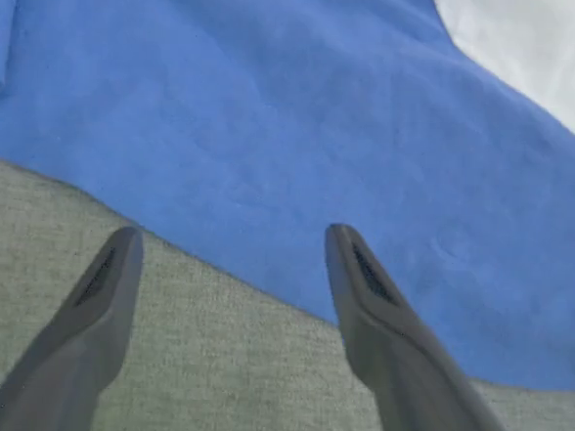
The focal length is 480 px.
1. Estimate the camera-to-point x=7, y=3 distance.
15.4 cm
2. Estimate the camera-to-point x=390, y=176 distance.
17.4 cm
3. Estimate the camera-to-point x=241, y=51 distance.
17.7 cm
